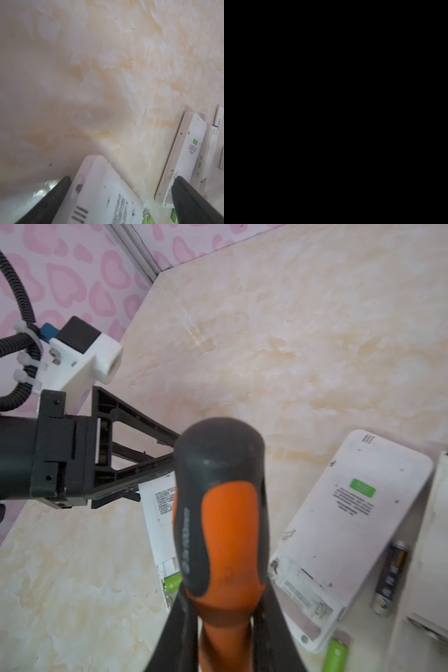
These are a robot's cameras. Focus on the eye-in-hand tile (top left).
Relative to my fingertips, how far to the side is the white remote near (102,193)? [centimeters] left: 1.3 centimeters
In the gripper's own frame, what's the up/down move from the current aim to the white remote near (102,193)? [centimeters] down: 0.1 centimeters
